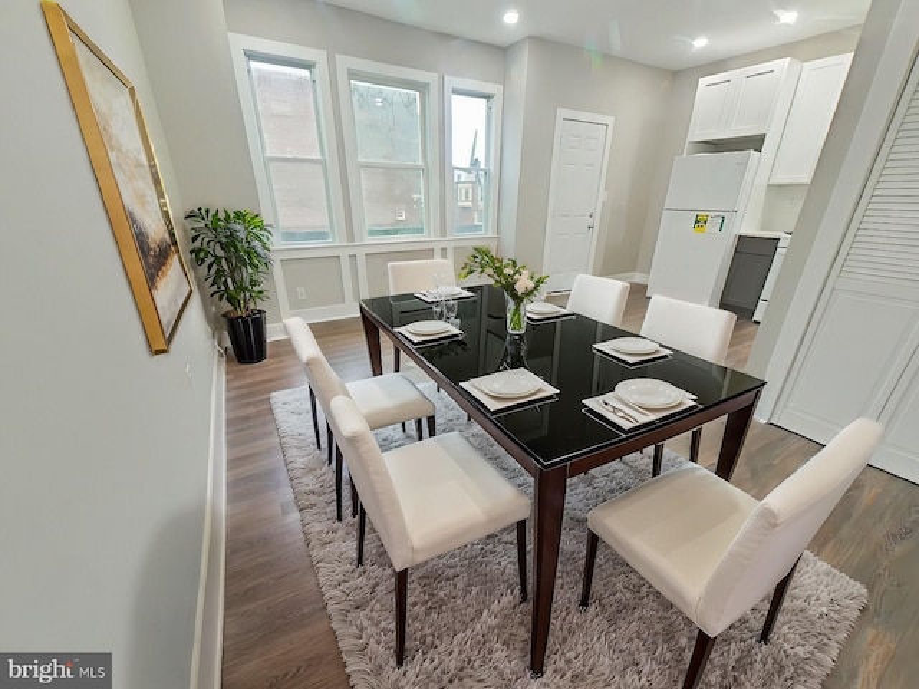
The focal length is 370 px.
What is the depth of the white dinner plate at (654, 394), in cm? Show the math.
Endpoints: (615, 386), (683, 401)
Actual span ≈ 21.4 cm
Span in pixels = √((683 - 615)² + (401 - 386)²) = 70 px
Distance from the camera = focal length × actual span / span in pixels = 370 × 21.4 / 70 = 113.1 cm
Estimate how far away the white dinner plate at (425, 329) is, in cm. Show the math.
Endpoints: (405, 329), (451, 326)
Actual span ≈ 20.9 cm
Span in pixels = √((451 - 405)² + (329 - 326)²) = 46 px
Distance from the camera = focal length × actual span / span in pixels = 370 × 20.9 / 46 = 168.1 cm
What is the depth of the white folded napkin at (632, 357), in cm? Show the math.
Endpoints: (591, 345), (670, 356)
Actual span ≈ 30.7 cm
Span in pixels = √((670 - 591)² + (356 - 345)²) = 80 px
Distance from the camera = focal length × actual span / span in pixels = 370 × 30.7 / 80 = 142.0 cm
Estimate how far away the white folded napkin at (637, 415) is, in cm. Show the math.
Endpoints: (583, 406), (697, 404)
Actual span ≈ 32.9 cm
Span in pixels = √((697 - 583)² + (406 - 404)²) = 114 px
Distance from the camera = focal length × actual span / span in pixels = 370 × 32.9 / 114 = 106.8 cm
